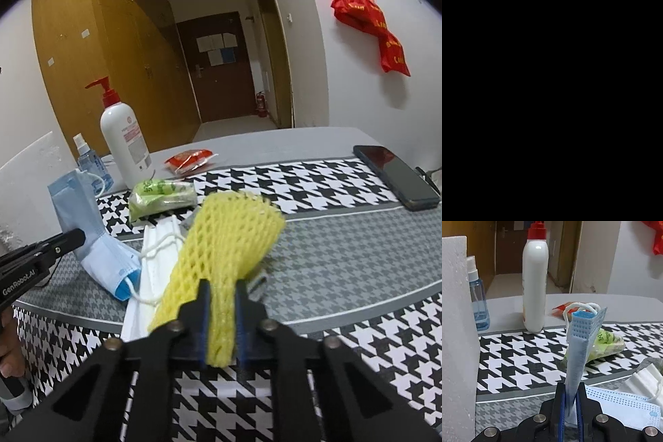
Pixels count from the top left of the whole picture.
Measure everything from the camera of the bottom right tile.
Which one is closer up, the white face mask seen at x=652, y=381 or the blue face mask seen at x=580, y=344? The blue face mask.
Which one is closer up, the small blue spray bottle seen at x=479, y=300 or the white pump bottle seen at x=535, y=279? The white pump bottle.
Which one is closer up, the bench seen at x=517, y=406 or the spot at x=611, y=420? The spot at x=611, y=420.
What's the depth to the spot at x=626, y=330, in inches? About 11.6 inches.
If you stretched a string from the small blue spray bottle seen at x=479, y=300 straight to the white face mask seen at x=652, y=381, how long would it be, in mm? About 279 millimetres.
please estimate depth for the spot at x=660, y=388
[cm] About 13.4 centimetres.
